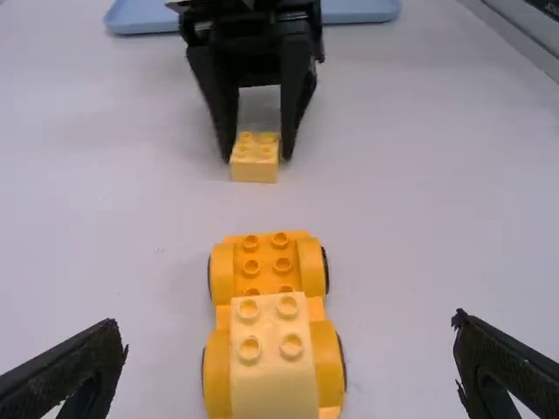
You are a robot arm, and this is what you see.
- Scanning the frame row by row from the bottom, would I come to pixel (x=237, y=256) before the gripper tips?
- No.
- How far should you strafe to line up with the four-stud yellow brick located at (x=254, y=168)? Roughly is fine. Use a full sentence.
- The TCP must translate sideways to align with the four-stud yellow brick located at (x=254, y=168), by 2 centimeters to the left.
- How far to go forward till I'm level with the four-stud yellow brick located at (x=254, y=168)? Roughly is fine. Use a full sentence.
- In the pointing direction, the distance still to close between the jaws and the four-stud yellow brick located at (x=254, y=168) is 16 centimeters.
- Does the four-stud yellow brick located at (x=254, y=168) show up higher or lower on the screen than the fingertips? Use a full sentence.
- In the shot, the four-stud yellow brick located at (x=254, y=168) appears higher than the fingertips.
